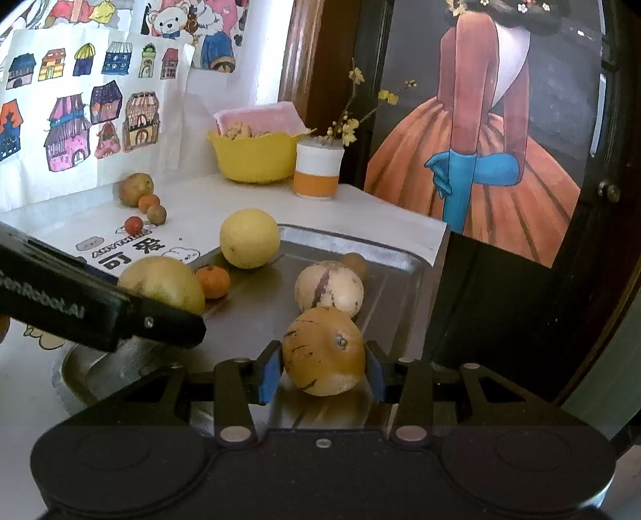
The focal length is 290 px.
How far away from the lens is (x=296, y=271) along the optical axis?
0.29m

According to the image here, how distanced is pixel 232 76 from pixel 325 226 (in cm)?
43.2

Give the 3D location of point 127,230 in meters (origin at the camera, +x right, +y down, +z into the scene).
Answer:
(-0.235, -0.056, 0.302)

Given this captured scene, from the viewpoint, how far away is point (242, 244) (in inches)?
9.83

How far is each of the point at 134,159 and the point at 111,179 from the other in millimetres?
56

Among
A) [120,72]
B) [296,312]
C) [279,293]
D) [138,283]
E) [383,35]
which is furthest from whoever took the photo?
[383,35]

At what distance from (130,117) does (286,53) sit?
37.7 cm

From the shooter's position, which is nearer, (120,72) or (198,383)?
(198,383)

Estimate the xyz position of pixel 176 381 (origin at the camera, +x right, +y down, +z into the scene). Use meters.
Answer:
(-0.043, 0.031, 0.076)

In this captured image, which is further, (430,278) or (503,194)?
(503,194)

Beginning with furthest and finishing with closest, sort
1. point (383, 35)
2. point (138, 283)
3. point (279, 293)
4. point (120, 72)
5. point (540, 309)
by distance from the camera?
point (540, 309)
point (383, 35)
point (120, 72)
point (279, 293)
point (138, 283)

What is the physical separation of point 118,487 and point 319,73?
736 mm

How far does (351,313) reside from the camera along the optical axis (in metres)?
0.21

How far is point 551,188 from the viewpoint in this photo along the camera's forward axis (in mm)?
581

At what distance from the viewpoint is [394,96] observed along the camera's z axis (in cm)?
41.8

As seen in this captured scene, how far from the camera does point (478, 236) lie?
728mm

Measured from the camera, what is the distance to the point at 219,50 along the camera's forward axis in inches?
17.83

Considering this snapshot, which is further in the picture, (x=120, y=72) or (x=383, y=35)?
(x=383, y=35)

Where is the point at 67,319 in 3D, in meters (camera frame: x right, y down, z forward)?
(-0.076, 0.013, 0.064)

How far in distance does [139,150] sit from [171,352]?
40.8 centimetres

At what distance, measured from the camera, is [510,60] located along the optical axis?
488 mm

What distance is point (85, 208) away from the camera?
35.3 centimetres

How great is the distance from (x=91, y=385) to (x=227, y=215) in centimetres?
30.6
